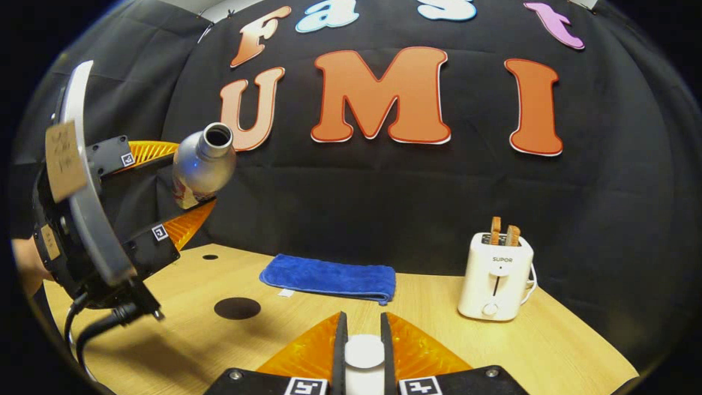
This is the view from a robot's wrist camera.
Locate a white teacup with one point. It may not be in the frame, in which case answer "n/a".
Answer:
n/a
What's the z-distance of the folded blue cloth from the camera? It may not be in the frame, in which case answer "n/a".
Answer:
57 centimeters
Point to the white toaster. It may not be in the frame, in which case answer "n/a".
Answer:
[497, 275]
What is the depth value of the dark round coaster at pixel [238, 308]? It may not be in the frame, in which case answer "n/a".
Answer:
39 centimeters
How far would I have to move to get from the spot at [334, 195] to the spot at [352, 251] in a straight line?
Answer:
19 centimeters
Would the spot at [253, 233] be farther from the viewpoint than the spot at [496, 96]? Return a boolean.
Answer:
true
